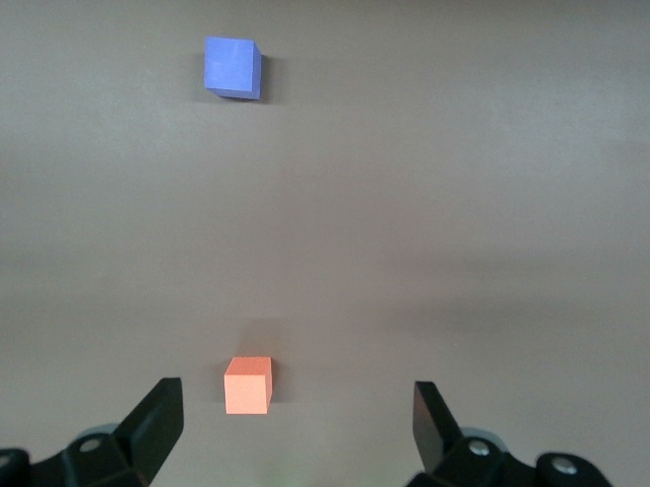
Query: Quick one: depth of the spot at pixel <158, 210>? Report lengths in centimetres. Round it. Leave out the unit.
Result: 58
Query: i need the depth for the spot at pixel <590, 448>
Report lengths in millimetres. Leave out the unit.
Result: 659
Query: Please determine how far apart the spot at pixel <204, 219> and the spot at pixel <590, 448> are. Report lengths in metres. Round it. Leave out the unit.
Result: 0.74
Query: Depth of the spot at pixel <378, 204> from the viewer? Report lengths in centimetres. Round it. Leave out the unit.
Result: 58
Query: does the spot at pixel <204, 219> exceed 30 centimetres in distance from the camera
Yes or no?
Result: yes
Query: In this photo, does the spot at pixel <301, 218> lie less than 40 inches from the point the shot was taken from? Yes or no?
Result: yes
